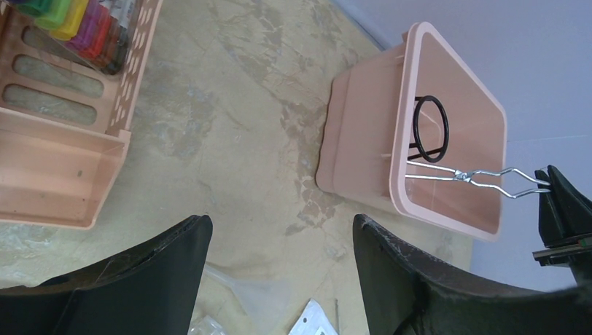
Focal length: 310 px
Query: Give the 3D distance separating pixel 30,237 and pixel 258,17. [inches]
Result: 12
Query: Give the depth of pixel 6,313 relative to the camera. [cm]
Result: 4
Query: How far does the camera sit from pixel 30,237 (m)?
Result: 0.23
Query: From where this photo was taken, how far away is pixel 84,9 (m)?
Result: 0.22
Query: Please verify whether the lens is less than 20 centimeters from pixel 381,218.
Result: no
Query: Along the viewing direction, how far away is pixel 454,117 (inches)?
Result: 21
